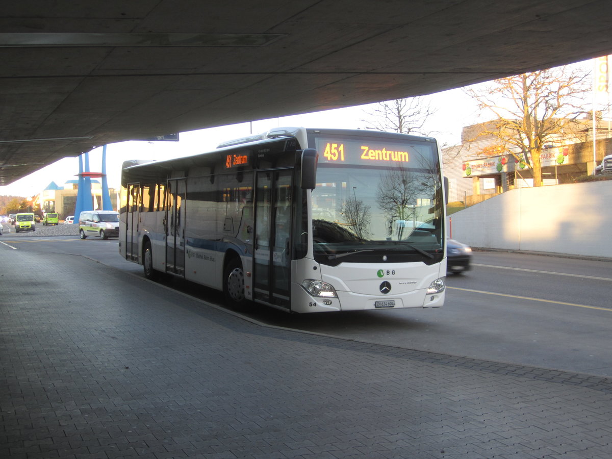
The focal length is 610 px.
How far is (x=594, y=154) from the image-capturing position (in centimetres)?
4203

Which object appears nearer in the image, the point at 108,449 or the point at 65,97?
the point at 108,449

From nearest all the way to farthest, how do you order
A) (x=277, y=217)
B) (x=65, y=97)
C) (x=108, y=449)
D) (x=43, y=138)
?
1. (x=108, y=449)
2. (x=277, y=217)
3. (x=65, y=97)
4. (x=43, y=138)

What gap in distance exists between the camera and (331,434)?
489 cm

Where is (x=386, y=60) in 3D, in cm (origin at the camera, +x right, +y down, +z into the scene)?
(146, -307, 1114)

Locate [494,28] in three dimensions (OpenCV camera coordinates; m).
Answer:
(2.83, -3.01, 9.20)

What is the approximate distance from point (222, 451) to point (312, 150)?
16.3ft

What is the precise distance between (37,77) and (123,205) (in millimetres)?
8131

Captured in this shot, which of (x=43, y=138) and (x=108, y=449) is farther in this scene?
(x=43, y=138)

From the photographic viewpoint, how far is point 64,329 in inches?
357

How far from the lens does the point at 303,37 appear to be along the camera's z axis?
9336mm

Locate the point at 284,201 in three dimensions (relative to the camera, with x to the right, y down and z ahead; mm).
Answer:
(-330, -433, 9578)

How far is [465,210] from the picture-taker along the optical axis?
3334 centimetres

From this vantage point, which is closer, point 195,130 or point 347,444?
point 347,444

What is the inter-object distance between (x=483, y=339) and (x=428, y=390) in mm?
3126

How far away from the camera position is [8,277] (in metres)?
16.9

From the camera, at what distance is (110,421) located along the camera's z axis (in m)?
5.15

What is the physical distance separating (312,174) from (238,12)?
2353mm

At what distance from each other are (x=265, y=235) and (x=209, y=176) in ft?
9.36

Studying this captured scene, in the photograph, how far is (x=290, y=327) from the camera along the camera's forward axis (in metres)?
9.84

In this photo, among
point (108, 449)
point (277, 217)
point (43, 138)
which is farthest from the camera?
point (43, 138)

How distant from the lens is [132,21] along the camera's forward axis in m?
8.04

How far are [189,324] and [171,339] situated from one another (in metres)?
1.13
